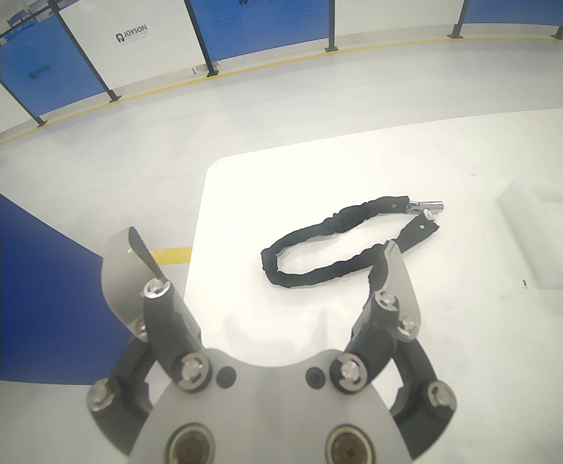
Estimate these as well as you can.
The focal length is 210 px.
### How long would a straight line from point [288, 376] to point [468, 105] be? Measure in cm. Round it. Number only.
228

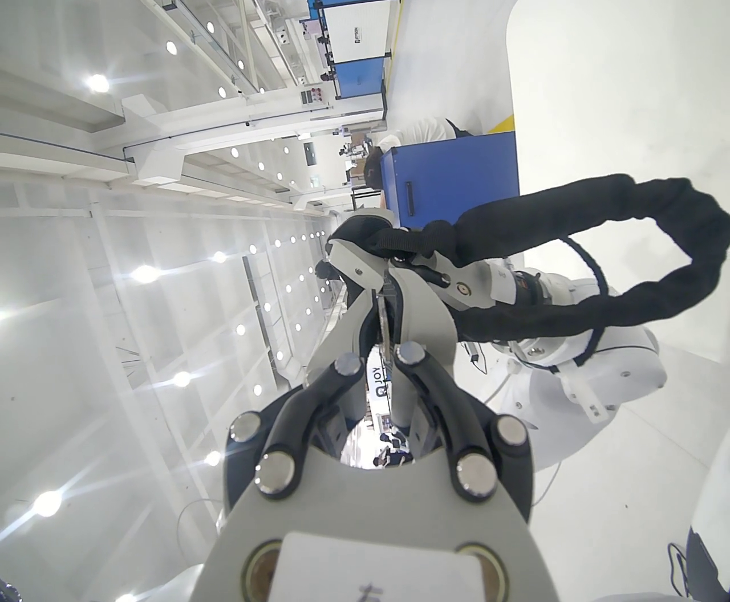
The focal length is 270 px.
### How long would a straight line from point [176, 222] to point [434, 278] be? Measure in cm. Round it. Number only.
655

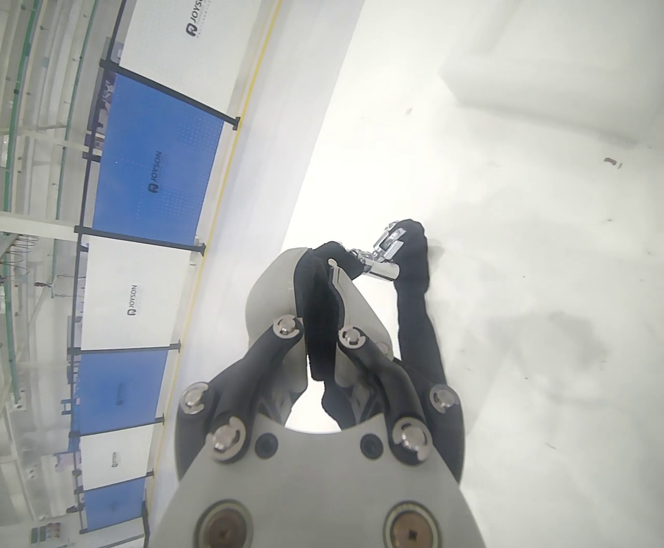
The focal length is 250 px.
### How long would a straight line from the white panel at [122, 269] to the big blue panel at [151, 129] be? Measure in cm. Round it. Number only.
144

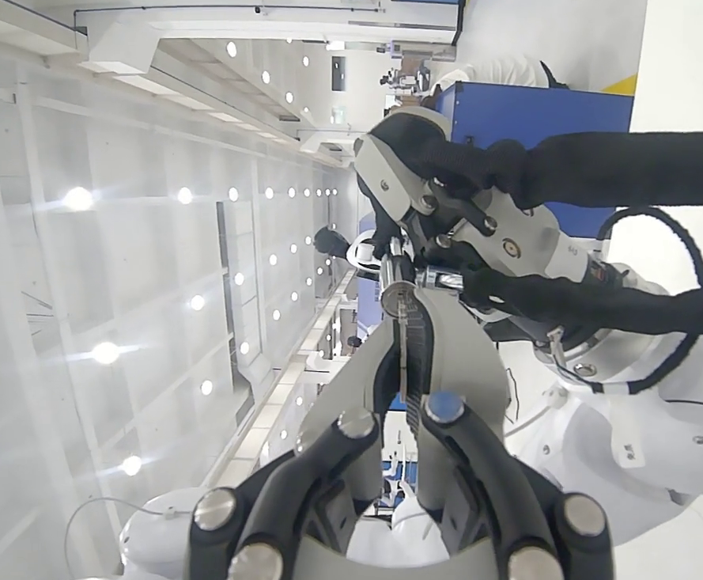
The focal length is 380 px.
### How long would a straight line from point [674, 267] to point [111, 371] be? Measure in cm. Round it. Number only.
573

